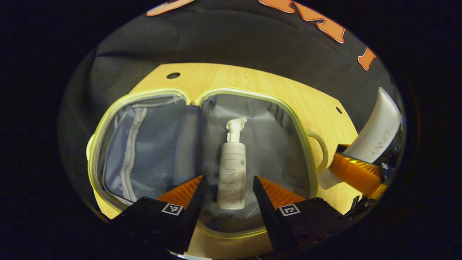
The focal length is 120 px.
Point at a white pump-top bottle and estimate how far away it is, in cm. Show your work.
Location: (233, 161)
Edges: (220, 162), (246, 163)
Span in pixels = sqrt((246 - 220)^2 + (163 - 162)^2) = 26 px
Actual span: about 4.6 cm
Distance = focal length * actual span / span in pixels = 120 * 4.6 / 26 = 21.2 cm
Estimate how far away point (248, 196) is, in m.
0.196
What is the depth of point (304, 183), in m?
0.182
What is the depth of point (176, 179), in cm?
14.6
